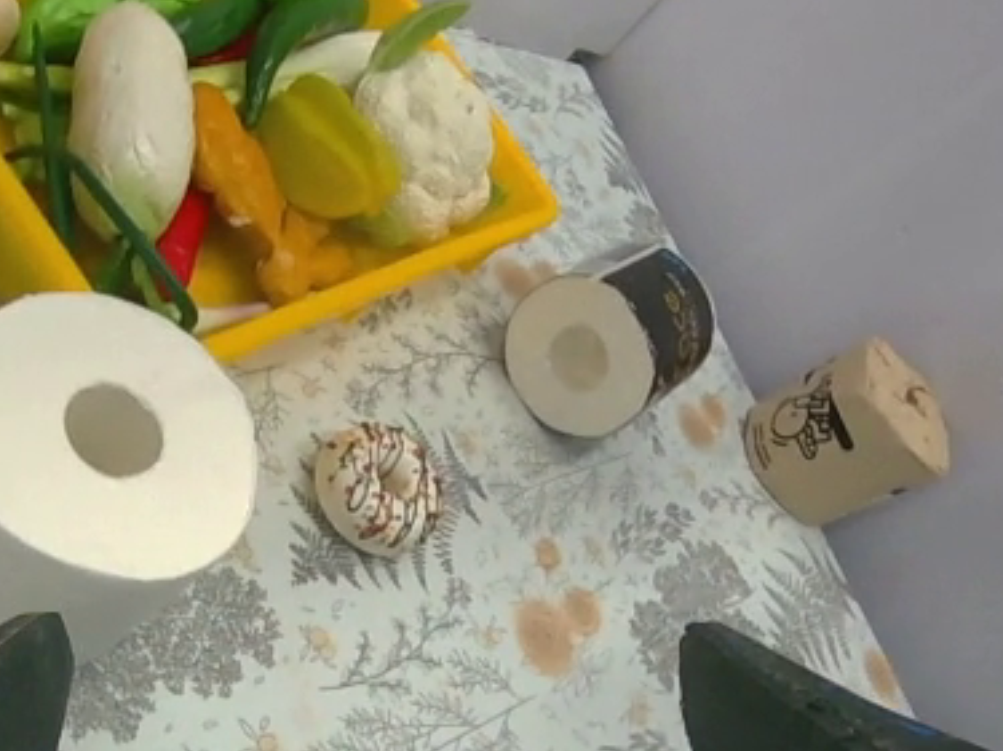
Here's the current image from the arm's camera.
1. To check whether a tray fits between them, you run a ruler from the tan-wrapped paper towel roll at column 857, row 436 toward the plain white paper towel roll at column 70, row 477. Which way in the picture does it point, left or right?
left
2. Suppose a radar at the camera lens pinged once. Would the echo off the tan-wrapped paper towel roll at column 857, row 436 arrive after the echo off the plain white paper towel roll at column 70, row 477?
yes
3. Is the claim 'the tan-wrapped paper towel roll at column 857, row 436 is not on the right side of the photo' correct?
no
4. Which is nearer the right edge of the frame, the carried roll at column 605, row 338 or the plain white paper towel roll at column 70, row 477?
the carried roll
